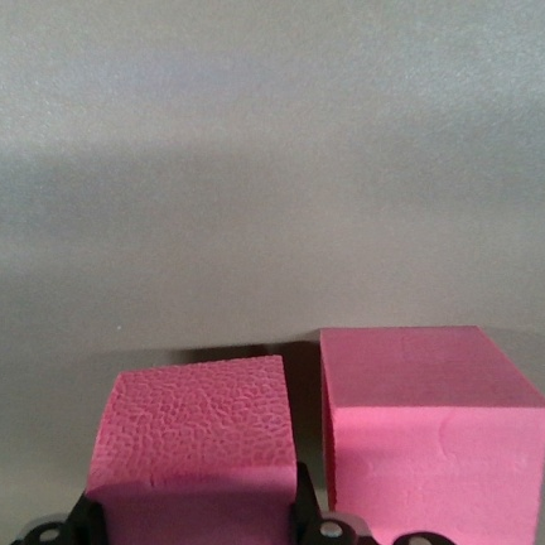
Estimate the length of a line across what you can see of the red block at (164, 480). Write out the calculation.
Actual size ≈ 5.7 cm
Edges: (87, 480), (295, 480)
Size in the image = 295 - 87 = 208 px
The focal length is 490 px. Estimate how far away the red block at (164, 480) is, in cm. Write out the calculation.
Distance from the camera = focal length * actual size / size in the image = 490 * 5.7 / 208 = 13.4 cm
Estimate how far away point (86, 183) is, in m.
0.185
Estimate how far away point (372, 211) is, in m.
0.176
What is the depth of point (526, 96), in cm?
15.8
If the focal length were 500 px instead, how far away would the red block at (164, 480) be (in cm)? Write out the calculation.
Distance from the camera = focal length * actual size / size in the image = 500 * 5.7 / 208 = 13.7 cm
